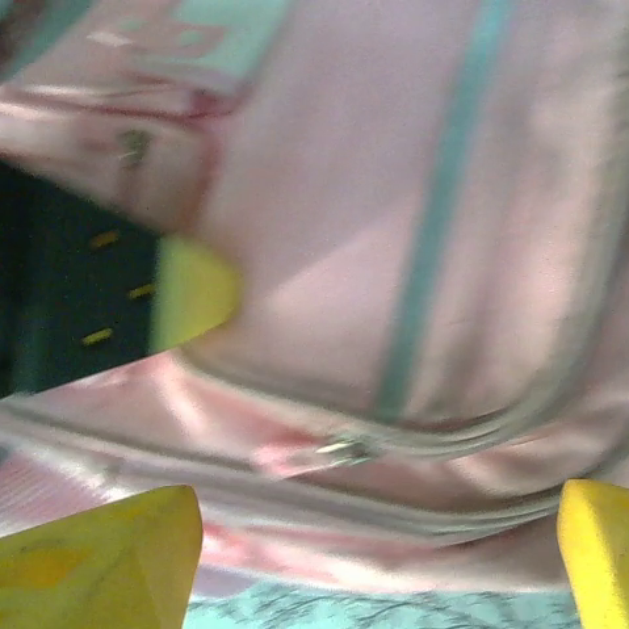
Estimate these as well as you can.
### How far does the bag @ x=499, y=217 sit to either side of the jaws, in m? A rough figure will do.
About 0.04 m to the right.

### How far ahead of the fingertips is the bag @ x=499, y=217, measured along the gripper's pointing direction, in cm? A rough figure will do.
9 cm.

